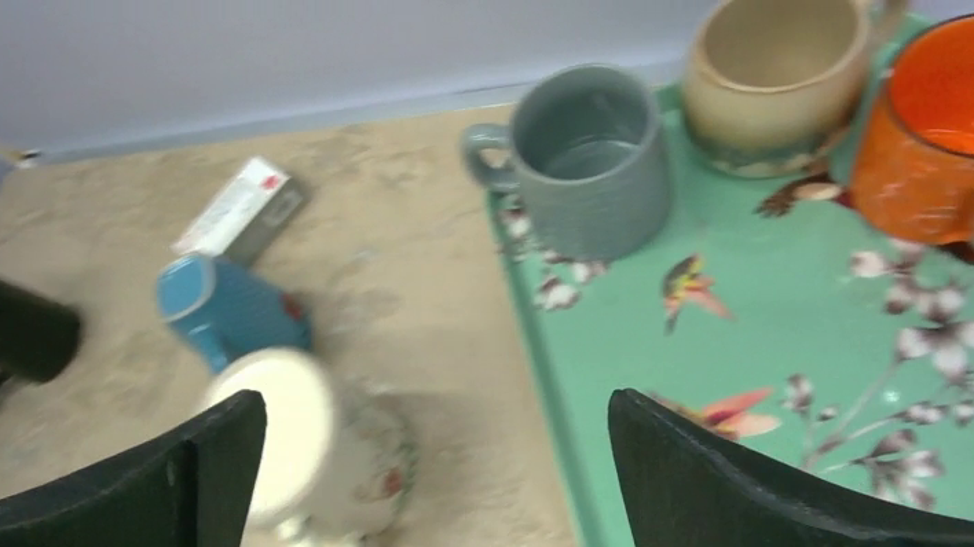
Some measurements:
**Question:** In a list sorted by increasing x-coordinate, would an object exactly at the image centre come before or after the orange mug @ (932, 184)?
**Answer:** Before.

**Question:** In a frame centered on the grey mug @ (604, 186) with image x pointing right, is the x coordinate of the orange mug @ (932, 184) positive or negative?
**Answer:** Positive.

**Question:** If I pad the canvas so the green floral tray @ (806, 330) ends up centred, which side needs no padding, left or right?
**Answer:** Left.

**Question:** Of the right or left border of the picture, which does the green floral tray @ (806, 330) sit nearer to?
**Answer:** Right.

